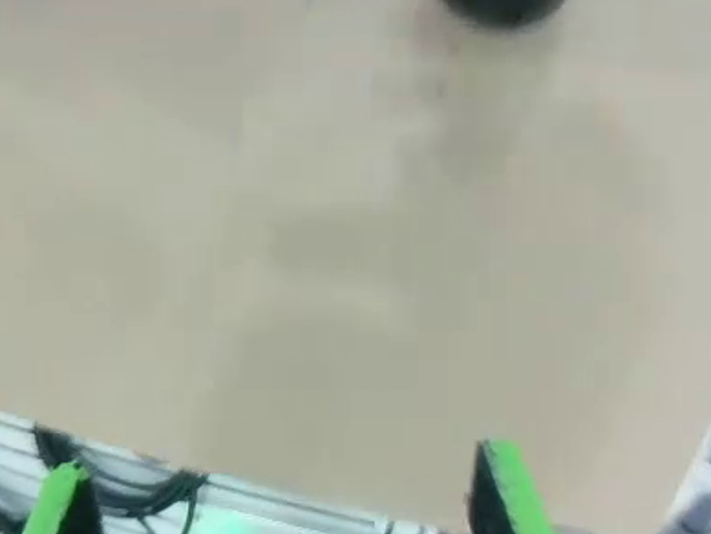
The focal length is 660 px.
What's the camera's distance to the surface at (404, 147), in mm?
344 mm
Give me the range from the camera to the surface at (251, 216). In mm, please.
360 mm
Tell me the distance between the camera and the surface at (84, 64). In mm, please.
342 mm
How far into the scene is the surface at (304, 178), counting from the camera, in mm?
352 mm
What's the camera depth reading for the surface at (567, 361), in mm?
370 mm
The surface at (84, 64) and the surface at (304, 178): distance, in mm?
141 mm
